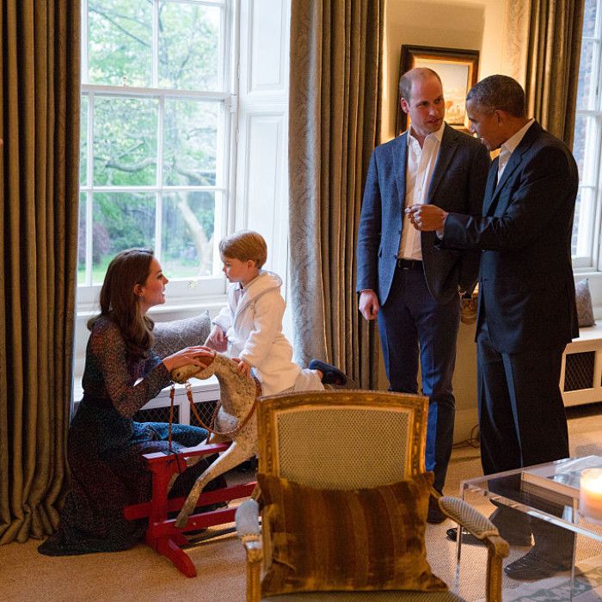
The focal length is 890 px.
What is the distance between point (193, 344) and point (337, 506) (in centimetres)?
194

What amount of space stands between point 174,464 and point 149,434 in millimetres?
285

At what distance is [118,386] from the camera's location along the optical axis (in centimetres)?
321

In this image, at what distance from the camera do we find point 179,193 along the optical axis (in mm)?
4344

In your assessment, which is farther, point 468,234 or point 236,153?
point 236,153

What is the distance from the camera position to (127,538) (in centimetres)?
339

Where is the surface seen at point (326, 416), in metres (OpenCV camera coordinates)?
(0.07, 0.32, 2.45)

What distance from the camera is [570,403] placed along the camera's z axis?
536 cm

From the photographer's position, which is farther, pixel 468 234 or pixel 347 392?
pixel 468 234

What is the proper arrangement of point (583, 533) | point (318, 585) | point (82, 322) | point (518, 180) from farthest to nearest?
point (82, 322) > point (518, 180) > point (583, 533) > point (318, 585)

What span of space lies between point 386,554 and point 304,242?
2076 mm

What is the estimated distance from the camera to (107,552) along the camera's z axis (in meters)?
3.35

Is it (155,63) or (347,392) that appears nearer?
(347,392)

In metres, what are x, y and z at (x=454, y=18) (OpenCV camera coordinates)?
(0.78, -1.43, 4.52)

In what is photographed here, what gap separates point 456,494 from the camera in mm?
3996

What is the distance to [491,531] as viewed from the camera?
229 cm

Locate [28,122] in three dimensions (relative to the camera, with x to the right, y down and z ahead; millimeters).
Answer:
(-1001, -656, 3273)

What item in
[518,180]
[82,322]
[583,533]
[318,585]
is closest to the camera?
[318,585]

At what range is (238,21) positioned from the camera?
4273mm

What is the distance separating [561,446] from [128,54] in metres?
2.55

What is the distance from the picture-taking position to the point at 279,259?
14.1 ft

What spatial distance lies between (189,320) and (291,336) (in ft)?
1.61

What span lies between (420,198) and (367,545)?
5.92ft
